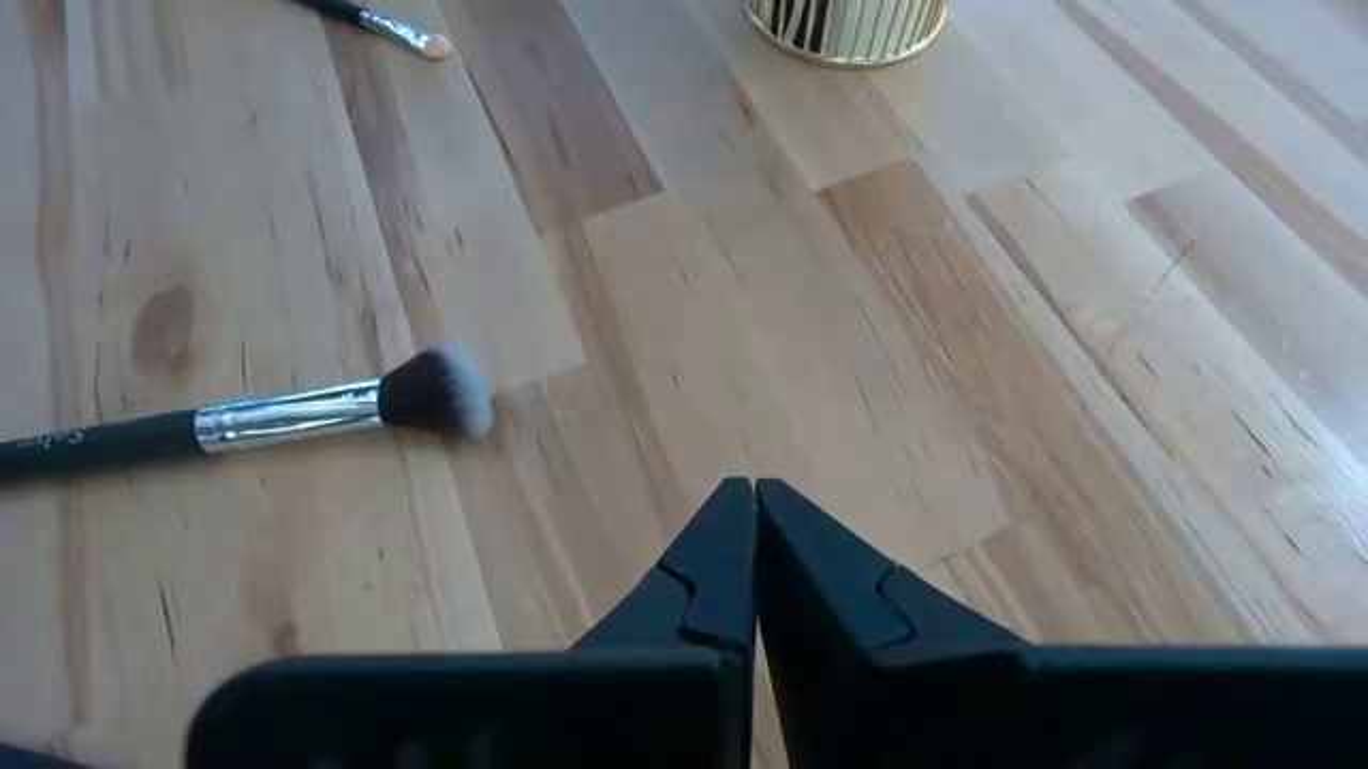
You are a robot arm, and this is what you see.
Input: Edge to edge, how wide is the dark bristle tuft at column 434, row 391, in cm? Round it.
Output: 3 cm.
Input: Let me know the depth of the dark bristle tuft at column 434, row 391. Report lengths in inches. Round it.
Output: 7 in.
